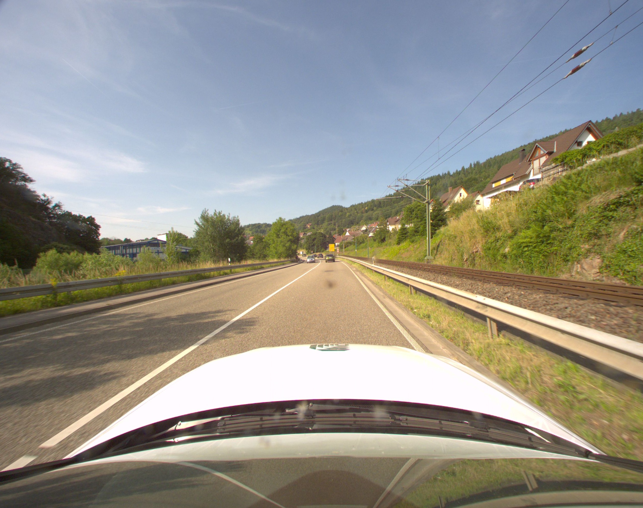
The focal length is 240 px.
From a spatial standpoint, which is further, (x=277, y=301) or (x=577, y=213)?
(x=577, y=213)

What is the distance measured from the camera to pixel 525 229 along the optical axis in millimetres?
11925

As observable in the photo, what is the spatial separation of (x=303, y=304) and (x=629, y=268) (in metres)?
10.1

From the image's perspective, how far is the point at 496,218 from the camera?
14229mm

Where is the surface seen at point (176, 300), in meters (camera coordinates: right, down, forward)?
(-5.10, 1.61, 8.23)

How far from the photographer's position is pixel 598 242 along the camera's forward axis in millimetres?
8544

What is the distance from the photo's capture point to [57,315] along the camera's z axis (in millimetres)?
5773

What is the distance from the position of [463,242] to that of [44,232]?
118 meters

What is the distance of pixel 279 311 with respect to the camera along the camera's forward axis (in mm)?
6347

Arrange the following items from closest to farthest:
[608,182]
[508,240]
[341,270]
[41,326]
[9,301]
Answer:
1. [41,326]
2. [9,301]
3. [608,182]
4. [508,240]
5. [341,270]

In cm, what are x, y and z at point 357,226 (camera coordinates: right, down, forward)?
(761, -640, 5884)

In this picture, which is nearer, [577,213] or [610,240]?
[610,240]

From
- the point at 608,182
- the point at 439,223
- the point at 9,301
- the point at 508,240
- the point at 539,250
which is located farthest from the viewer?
the point at 439,223

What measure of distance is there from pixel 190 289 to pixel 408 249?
3590 cm

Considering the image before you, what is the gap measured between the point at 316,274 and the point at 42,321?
13835 mm

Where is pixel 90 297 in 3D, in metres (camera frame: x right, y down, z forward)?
(-8.07, 1.51, 8.25)

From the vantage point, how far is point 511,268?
12.0 meters

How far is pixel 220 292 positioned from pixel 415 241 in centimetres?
3459

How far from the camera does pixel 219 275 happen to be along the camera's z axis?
56.2ft

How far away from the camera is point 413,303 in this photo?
6.48m

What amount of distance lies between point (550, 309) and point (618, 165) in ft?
29.2

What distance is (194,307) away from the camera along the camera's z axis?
22.8 ft

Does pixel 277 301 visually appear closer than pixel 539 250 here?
Yes
